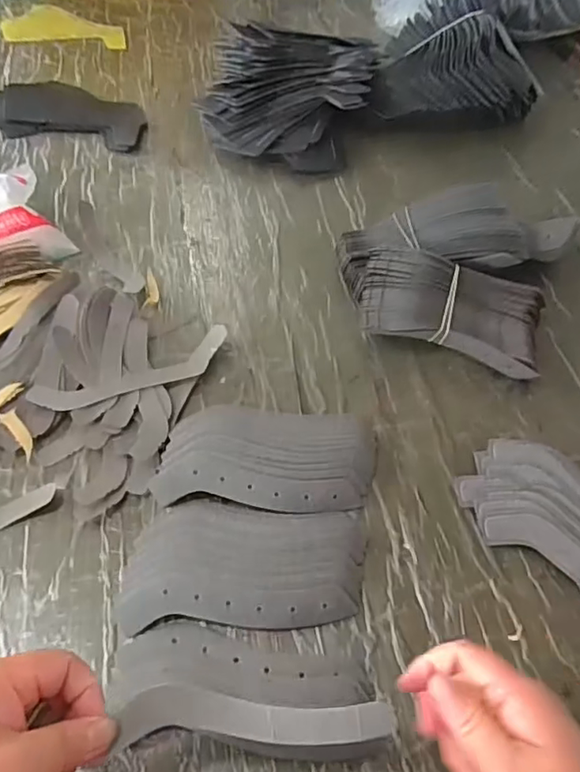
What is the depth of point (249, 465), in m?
0.455
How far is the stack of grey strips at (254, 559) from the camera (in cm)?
41.6
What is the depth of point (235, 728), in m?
0.295
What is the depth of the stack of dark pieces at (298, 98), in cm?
78.1
